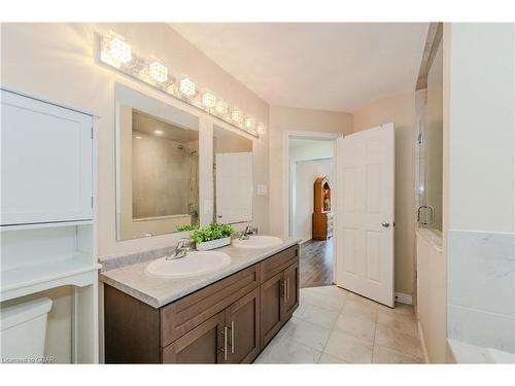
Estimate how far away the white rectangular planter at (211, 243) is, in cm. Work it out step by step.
Edge pixels: (195, 247), (231, 240)
Real span: about 28.3 cm
Span in the image = sqrt((231 - 195)^2 + (247 - 240)^2) = 37 px
Focal length: about 210 px
Depth = focal length * real span / span in the image = 210 * 28.3 / 37 = 160.6 cm
